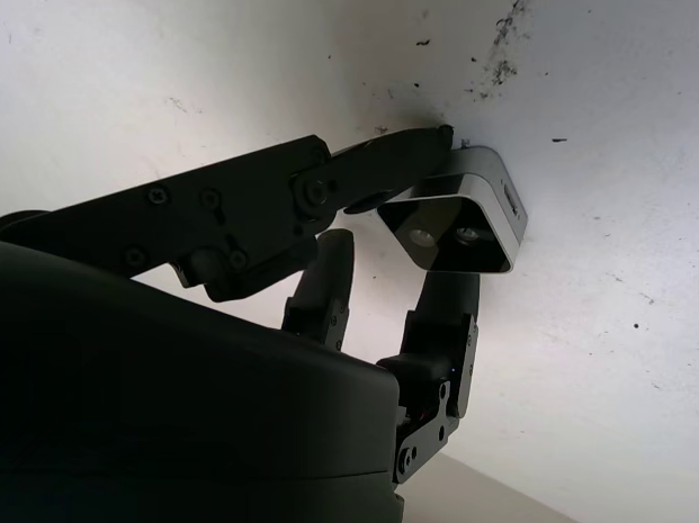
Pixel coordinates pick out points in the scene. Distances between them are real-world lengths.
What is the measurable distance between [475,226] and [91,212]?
4.10 inches

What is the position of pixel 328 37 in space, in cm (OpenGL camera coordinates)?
(-0.7, 7.2, -14.1)

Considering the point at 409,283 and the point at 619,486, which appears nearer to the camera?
the point at 409,283

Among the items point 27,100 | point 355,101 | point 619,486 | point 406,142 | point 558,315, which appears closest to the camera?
point 406,142

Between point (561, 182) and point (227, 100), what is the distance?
13.8cm

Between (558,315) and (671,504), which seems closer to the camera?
(558,315)

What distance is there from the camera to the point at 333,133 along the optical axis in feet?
0.580

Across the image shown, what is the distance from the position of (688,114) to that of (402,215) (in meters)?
0.081

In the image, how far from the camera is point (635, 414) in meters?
0.259

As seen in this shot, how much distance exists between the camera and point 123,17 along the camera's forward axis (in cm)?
18.0

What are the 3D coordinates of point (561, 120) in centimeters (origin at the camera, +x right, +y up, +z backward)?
(6.2, 4.1, -12.6)

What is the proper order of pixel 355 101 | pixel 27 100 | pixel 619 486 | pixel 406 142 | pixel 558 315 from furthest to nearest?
pixel 619 486, pixel 27 100, pixel 558 315, pixel 355 101, pixel 406 142

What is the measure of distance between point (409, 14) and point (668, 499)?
16.43 inches

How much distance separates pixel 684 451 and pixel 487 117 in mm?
265

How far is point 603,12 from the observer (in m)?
0.099

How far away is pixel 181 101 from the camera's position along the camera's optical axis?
20.7cm

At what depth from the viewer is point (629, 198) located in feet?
0.449

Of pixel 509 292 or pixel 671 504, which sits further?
pixel 671 504

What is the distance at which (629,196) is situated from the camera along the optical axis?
0.448 feet

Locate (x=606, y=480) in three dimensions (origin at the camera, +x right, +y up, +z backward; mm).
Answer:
(225, -192, -377)

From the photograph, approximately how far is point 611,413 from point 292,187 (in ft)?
0.905

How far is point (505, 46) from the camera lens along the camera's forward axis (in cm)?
11.6

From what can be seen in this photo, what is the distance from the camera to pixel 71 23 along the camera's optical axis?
19.8 cm
